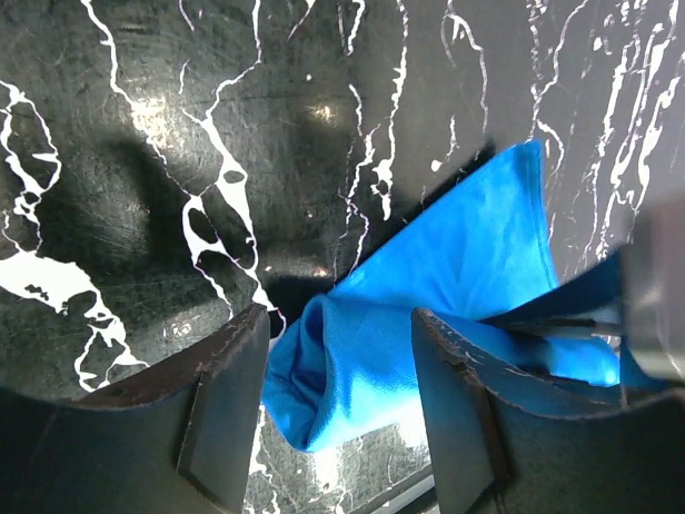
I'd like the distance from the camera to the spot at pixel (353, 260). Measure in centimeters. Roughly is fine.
About 19 cm.
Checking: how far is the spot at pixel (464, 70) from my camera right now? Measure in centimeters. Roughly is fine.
19 cm.
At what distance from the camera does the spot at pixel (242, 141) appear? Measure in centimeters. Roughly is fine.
The camera is 15 cm from the spot at pixel (242, 141).
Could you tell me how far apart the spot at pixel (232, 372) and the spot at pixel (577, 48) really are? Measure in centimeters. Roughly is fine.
Close to 25 cm.
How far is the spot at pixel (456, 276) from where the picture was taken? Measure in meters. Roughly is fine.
0.23 m from the camera.
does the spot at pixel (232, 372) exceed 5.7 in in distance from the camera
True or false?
False
